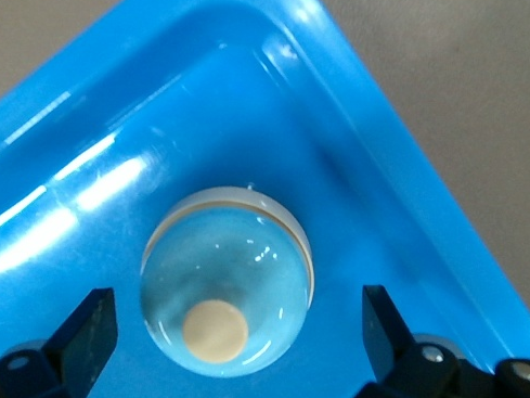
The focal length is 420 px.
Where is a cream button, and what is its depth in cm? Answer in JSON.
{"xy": [216, 332], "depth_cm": 12.5}
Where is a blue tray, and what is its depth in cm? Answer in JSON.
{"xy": [79, 163], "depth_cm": 16.0}
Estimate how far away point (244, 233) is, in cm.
13.5
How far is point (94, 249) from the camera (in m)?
0.168
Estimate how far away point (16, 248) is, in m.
0.168
